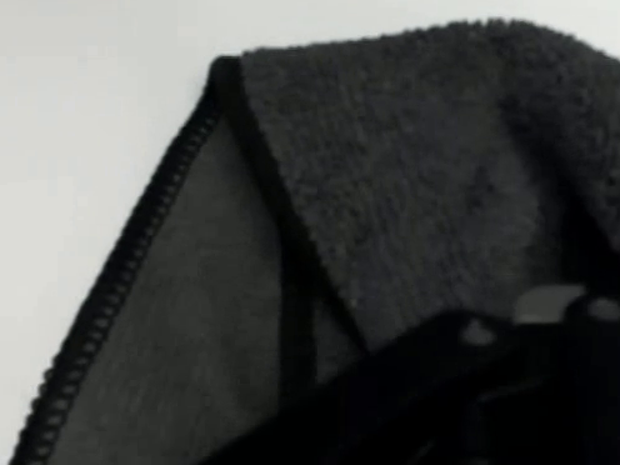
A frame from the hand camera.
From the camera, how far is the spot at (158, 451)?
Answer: 15.7 cm
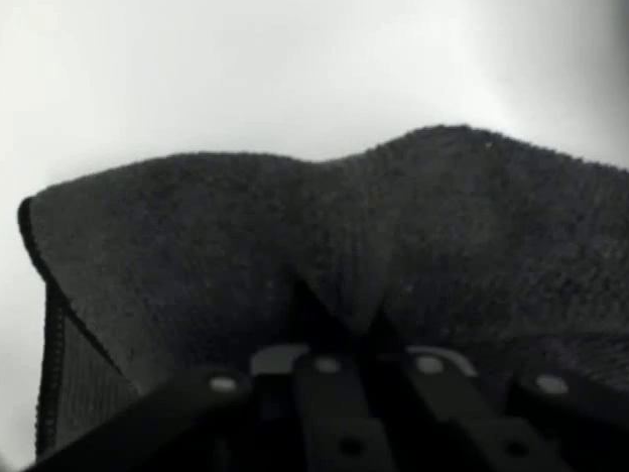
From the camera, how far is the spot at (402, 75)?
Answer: 20.7 cm
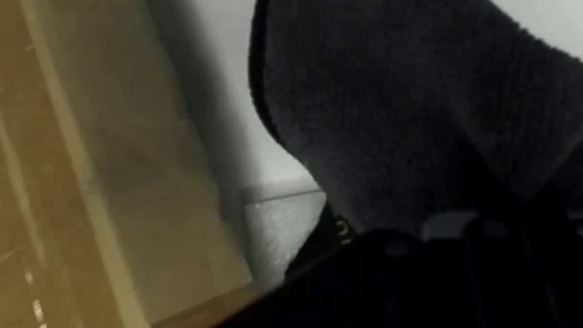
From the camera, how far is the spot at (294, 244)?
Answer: 29.5 cm
